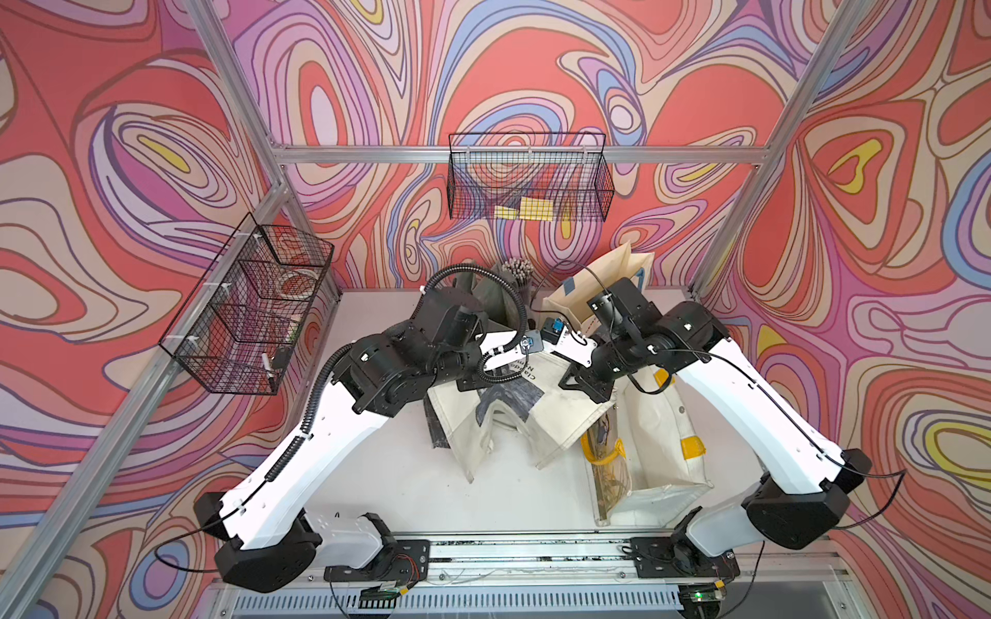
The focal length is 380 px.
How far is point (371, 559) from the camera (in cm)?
63.3
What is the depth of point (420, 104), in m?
0.854
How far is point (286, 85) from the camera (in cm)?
81.2
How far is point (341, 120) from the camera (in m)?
0.869
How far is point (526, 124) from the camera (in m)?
0.893
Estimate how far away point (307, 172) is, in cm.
95.6
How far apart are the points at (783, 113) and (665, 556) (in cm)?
99.2
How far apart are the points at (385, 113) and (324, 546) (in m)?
0.861
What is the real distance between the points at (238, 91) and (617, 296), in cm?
87.5
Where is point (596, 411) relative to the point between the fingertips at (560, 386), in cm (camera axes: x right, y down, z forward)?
5.8, 4.0, -2.2
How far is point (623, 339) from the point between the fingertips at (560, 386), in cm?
17.4
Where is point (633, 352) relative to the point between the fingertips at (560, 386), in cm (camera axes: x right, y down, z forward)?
6.4, -7.4, -18.7
